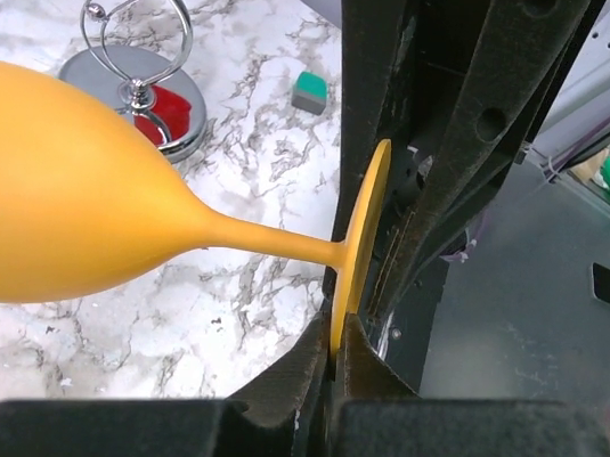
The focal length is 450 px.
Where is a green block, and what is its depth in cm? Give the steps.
Position in the image: (310, 91)
Opposite edges: (293, 86), (327, 98)
Size in pixels = √((327 - 293)² + (98 - 86)²) = 36 px
Real size ≈ 4.8 cm
Distance from the camera = focal length · real size / size in pixels = 450 · 4.8 / 36 = 60.0 cm
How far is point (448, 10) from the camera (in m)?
0.13
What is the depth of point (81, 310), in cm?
38.9
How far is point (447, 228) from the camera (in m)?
0.18
